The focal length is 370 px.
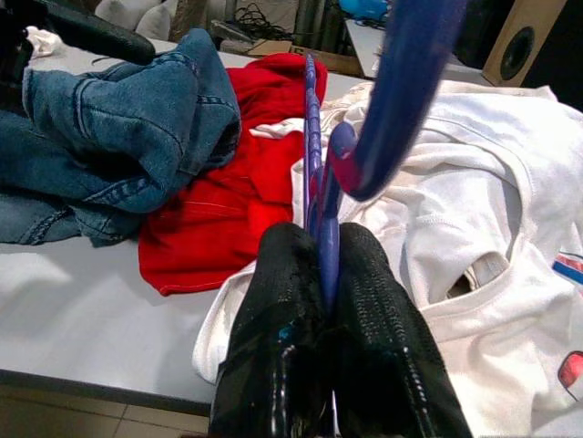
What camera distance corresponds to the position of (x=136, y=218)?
27.9 centimetres

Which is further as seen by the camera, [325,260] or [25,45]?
[25,45]

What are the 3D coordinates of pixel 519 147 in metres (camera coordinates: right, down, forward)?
(0.159, -0.048, 0.254)

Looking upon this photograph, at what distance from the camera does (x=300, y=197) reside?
0.858 feet

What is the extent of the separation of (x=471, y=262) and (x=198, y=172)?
0.630 feet

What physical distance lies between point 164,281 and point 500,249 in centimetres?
21.9

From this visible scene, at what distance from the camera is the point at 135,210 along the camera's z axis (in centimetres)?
24.3

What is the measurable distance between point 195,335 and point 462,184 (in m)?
0.20

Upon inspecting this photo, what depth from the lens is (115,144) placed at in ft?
0.72

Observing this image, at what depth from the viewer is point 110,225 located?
0.890 feet

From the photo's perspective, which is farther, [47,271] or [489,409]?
[47,271]

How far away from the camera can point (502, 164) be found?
250mm

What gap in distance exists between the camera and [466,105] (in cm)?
28.8

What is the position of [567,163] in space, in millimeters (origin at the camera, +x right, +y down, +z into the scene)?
(188, -36, 250)

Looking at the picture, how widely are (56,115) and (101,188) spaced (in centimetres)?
5.4

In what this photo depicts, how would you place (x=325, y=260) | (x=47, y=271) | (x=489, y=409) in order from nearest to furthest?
(x=325, y=260) < (x=489, y=409) < (x=47, y=271)

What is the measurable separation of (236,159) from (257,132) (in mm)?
84

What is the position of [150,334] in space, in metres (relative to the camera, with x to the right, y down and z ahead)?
(-0.086, 0.072, 0.225)

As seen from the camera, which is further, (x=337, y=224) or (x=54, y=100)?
(x=54, y=100)

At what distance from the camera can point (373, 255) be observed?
0.239ft

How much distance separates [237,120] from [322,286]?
0.809ft

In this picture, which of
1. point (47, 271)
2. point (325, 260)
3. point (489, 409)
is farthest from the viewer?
point (47, 271)

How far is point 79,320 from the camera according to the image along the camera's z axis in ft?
0.73
